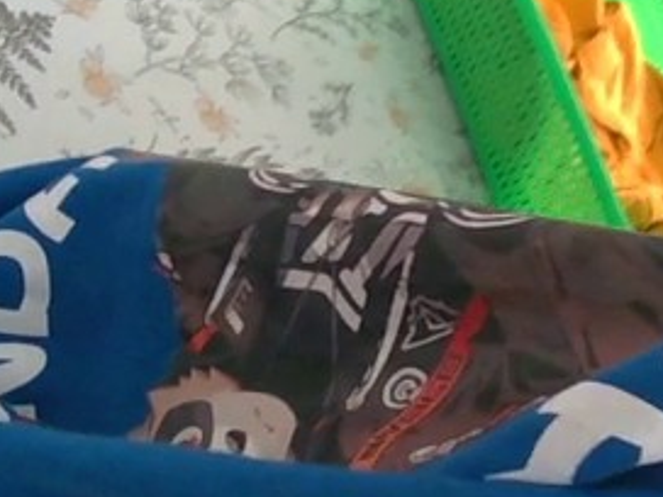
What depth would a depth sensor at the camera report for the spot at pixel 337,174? I'd estimate 51.3 cm.
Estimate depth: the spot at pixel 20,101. It's 41.0 cm away.
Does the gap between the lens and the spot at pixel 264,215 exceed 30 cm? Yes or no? No.
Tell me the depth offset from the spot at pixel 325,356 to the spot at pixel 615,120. 43.3 cm.
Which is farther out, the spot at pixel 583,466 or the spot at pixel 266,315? The spot at pixel 266,315, by depth.
